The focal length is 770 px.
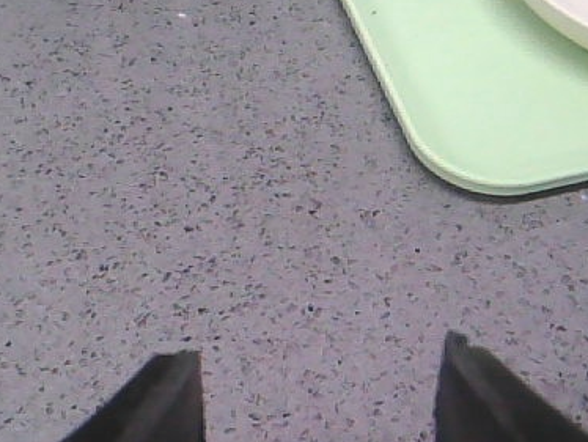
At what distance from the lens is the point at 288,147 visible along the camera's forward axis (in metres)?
0.297

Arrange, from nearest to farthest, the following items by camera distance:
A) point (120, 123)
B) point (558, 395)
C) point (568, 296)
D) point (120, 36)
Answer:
point (558, 395)
point (568, 296)
point (120, 123)
point (120, 36)

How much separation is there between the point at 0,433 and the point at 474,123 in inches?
7.88

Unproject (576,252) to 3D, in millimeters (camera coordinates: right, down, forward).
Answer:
(99, 11, 268)

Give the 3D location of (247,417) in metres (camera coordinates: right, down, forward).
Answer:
(-0.014, 0.059, 0.231)

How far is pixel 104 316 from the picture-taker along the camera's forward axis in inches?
9.91

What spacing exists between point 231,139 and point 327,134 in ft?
0.123

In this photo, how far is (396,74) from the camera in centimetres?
32.0

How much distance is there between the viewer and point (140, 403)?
10.0 cm

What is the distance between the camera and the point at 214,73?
1.056 feet

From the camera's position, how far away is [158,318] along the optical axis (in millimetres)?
251

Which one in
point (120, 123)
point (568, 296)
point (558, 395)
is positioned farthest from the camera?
point (120, 123)

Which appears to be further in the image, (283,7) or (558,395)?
(283,7)

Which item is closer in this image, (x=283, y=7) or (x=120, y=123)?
(x=120, y=123)

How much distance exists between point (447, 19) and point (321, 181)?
0.109 metres

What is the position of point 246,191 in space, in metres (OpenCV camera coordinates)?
(-0.018, -0.011, 0.284)

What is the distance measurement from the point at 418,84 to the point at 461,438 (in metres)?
0.231

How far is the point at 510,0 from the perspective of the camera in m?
0.349

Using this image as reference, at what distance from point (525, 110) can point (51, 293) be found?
0.631 ft

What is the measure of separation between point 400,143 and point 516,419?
8.45 inches

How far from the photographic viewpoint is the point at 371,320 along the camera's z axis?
0.252 metres

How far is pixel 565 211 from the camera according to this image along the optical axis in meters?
0.279

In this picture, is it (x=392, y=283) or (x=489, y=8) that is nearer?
(x=392, y=283)
